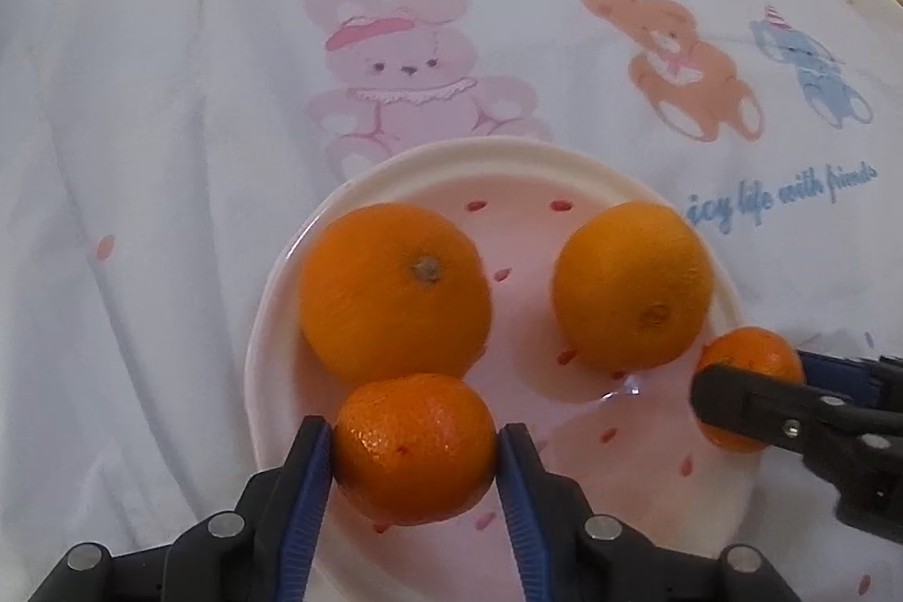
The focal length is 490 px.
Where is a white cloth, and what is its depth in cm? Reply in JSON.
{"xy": [81, 147], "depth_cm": 18.7}
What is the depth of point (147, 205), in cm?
18.2
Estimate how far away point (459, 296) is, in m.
0.141
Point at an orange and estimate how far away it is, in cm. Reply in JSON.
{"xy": [393, 286], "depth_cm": 13.4}
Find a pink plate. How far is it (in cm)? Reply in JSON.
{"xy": [442, 584], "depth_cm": 14.3}
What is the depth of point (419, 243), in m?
0.139
